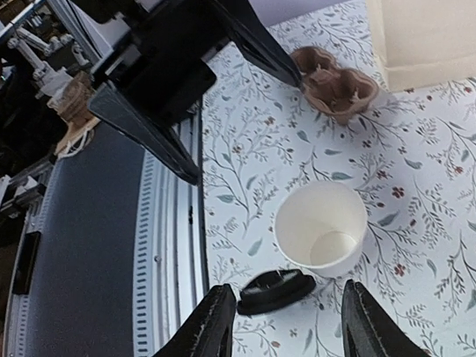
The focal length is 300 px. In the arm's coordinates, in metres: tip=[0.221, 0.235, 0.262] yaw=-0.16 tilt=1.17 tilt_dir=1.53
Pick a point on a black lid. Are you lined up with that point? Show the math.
Black lid: at (264, 299)
Going straight down, the gripper lands at: (350, 335)
Error right in the image ≈ -0.077 m
Error up in the image ≈ 0.040 m
Image right, in the arm's axes = (cos(yaw), sin(yaw)) = (cos(-0.16), sin(-0.16)) = (0.987, -0.159)
Image up, in the arm's axes = (-sin(yaw), cos(yaw)) = (0.159, 0.987)
Move = error right × image right + error up × image up = -0.077 × (0.987, -0.159) + 0.040 × (0.159, 0.987) = (-0.070, 0.052) m
Goal = tip + move = (0.221, 0.235) + (-0.070, 0.052) = (0.151, 0.287) m
Distance to move = √((-0.070)² + 0.052²) = 0.087 m
Lined up (within 0.02 m)? 0.087 ≥ 0.02, so no
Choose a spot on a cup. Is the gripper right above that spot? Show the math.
Cup: at (320, 221)
Going straight down, the gripper lands at: (350, 335)
Error right in the image ≈ -0.017 m
Error up in the image ≈ 0.133 m
Image right, in the arm's axes = (cos(yaw), sin(yaw)) = (cos(-0.16), sin(-0.16)) = (0.987, -0.159)
Image up, in the arm's axes = (-sin(yaw), cos(yaw)) = (0.159, 0.987)
Move = error right × image right + error up × image up = -0.017 × (0.987, -0.159) + 0.133 × (0.159, 0.987) = (0.004, 0.134) m
Goal = tip + move = (0.221, 0.235) + (0.004, 0.134) = (0.225, 0.369) m
Distance to move = √(0.004² + 0.134²) = 0.134 m
Lined up (within 0.02 m)? 0.134 ≥ 0.02, so no
